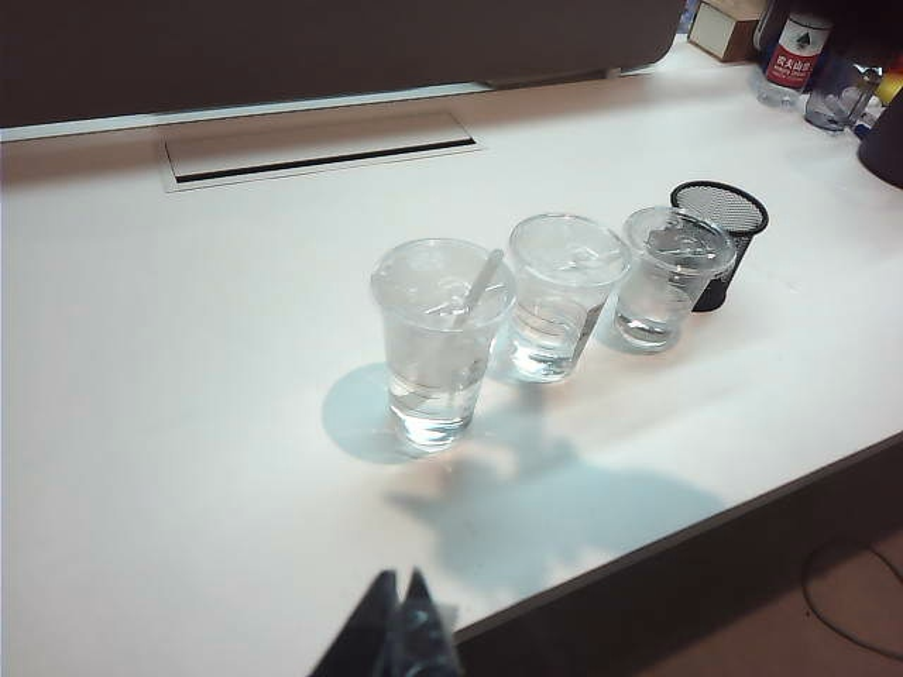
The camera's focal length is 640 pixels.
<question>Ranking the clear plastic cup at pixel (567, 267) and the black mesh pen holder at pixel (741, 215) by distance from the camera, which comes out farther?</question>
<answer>Probably the black mesh pen holder.</answer>
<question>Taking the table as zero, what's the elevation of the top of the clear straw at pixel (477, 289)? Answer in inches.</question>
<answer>Its top is 5.8 inches up.</answer>
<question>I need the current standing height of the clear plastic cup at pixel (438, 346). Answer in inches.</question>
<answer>It stands 6.0 inches high.</answer>
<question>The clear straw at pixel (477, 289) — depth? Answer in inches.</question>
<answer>I'd say 16.4 inches.</answer>
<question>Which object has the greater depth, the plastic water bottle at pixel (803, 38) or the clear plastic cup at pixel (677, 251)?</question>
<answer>The plastic water bottle, by depth.</answer>
